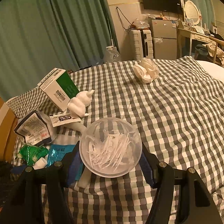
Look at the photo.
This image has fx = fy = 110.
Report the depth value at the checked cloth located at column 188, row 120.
About 6.7 inches.

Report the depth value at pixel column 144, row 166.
About 3.2 inches.

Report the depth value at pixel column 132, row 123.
About 7.7 inches.

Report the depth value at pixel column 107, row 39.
About 60.4 inches.

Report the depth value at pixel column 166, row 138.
About 6.2 inches.

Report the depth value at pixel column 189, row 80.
About 9.0 inches.

